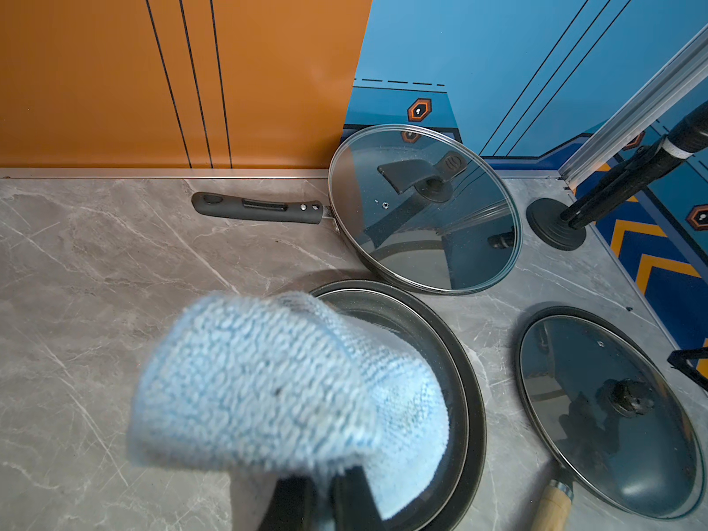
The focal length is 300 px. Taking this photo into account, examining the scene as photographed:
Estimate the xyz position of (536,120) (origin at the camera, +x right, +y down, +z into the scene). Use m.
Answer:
(0.362, -0.275, 0.638)

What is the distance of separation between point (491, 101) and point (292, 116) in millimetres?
367

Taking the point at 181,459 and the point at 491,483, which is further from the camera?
the point at 491,483

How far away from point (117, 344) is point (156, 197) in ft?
0.741

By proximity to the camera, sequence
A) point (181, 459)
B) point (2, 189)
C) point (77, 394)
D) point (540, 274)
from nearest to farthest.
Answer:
1. point (181, 459)
2. point (77, 394)
3. point (2, 189)
4. point (540, 274)

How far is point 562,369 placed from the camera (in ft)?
1.587

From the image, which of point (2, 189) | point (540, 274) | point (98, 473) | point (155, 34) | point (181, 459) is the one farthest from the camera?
point (540, 274)

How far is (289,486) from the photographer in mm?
66

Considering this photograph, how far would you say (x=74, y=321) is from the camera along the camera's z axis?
1.122ft

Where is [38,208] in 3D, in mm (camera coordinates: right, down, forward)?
(-470, -80, 392)

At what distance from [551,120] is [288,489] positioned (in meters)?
0.780

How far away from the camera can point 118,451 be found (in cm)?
29.9

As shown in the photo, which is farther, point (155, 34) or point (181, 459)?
point (155, 34)

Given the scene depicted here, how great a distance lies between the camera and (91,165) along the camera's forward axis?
0.464 metres

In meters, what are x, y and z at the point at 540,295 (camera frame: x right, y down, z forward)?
(0.321, 0.048, 0.556)

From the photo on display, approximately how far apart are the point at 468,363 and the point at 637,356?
0.321m

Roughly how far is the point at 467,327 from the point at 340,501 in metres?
0.461

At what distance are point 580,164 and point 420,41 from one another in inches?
20.78

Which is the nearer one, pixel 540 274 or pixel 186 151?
pixel 186 151

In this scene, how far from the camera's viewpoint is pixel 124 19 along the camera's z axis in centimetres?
32.6

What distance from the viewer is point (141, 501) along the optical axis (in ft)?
0.943

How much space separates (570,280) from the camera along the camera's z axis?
0.591 m

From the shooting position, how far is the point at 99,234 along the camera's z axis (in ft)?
1.311
